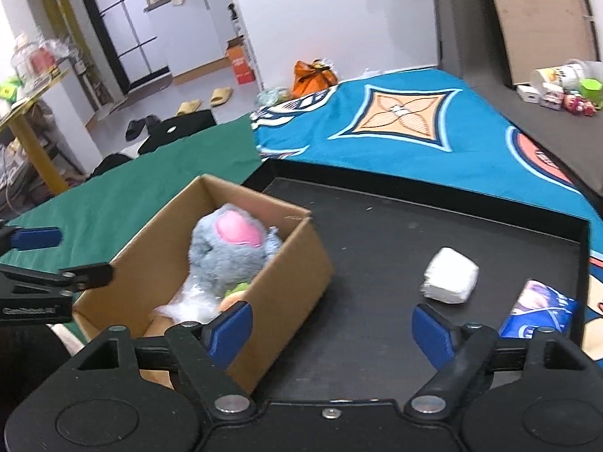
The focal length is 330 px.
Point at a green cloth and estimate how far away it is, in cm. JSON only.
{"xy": [97, 216], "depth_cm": 53.2}
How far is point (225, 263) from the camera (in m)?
0.276
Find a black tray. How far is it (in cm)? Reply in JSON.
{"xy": [383, 228], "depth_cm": 36.3}
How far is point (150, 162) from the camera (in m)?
0.608
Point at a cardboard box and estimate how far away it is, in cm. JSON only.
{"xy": [241, 60], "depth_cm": 189.0}
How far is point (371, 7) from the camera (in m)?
1.300
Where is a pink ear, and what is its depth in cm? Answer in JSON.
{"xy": [233, 228], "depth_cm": 29.2}
